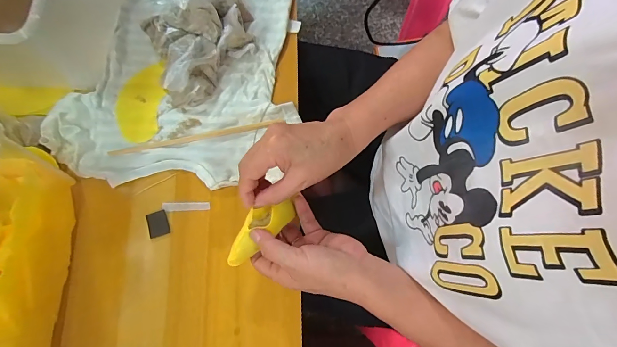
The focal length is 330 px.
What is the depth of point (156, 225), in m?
0.402
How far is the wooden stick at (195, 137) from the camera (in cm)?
42.8
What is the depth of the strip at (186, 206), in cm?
41.1
